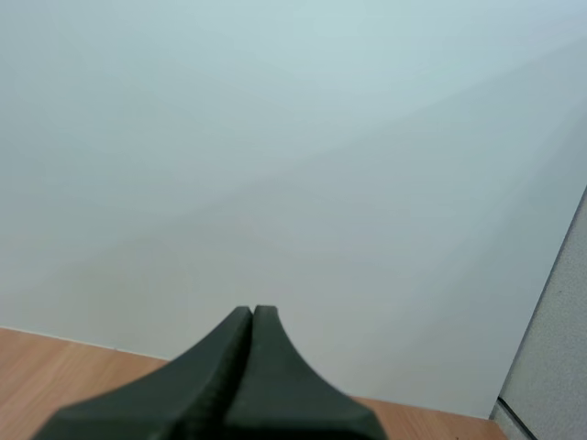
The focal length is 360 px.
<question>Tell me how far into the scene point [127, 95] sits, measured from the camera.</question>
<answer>17.2 in.</answer>
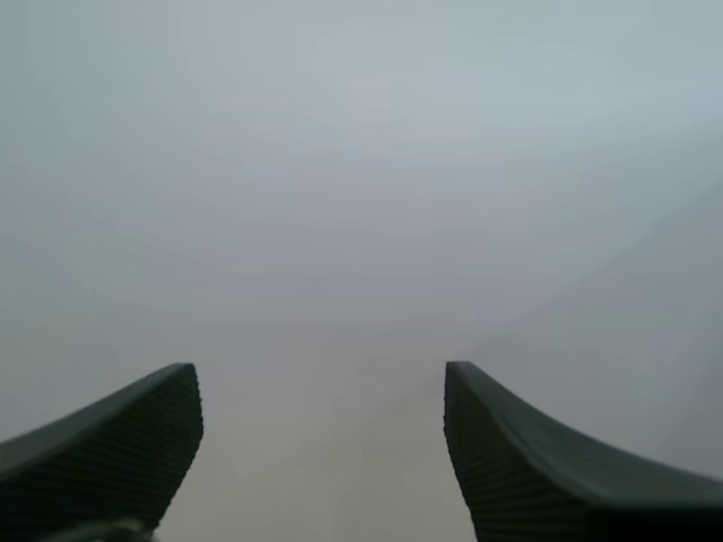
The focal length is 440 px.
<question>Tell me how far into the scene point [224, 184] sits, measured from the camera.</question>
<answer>18.5 in.</answer>
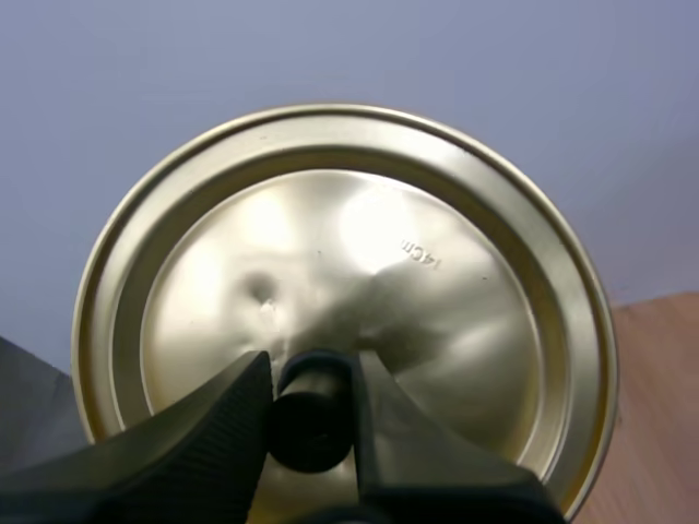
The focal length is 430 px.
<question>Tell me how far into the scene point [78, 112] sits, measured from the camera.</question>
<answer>11.0 in.</answer>
